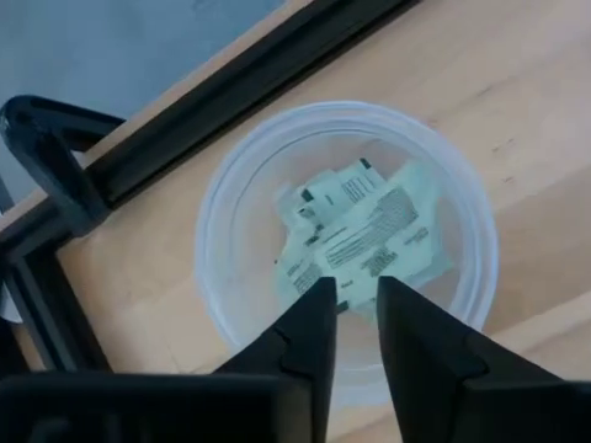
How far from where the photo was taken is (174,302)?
0.223m

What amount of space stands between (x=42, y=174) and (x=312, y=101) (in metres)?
0.136

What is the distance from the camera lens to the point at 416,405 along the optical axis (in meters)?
0.072

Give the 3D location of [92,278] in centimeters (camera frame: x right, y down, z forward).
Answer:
(-11.9, 3.4, 23.6)

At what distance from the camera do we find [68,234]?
0.229m

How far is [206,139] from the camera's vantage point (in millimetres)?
210

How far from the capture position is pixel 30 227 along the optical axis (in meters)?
0.225

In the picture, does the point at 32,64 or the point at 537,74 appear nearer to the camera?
the point at 537,74

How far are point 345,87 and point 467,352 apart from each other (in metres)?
0.158

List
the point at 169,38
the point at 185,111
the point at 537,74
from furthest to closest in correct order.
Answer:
the point at 169,38, the point at 185,111, the point at 537,74

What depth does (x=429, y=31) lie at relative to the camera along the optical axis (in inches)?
7.27

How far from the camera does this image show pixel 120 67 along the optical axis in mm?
1196

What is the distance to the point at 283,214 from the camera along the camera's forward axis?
193 mm

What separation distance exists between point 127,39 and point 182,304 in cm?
120.6

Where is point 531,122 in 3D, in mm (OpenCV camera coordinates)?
(105, -44, 174)

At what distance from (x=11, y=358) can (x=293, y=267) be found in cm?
18.8

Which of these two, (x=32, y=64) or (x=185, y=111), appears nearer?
(x=185, y=111)

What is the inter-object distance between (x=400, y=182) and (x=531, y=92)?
7.9 cm

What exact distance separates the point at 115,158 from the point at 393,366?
18.5 centimetres

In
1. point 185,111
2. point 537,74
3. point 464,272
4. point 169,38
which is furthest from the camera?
point 169,38

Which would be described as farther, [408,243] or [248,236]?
[248,236]

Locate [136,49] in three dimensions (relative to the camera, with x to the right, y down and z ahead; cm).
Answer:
(-46.7, -50.3, 118.0)

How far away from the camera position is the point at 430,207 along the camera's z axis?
151 millimetres
